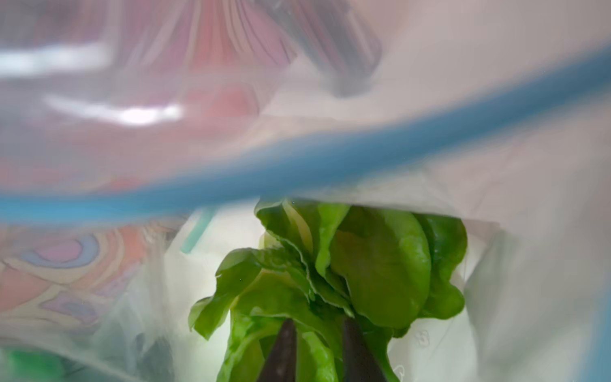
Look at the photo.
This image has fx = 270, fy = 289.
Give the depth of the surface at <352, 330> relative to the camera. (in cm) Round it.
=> Roughly 9 cm.
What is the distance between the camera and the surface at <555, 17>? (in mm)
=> Roughly 211 mm.
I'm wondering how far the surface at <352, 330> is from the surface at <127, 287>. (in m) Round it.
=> ~0.63 m
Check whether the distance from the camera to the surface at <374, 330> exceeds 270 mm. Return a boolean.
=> False
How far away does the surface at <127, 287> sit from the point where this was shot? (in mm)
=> The camera is 579 mm from the surface at <127, 287>.
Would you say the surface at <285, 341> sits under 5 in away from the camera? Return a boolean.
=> True
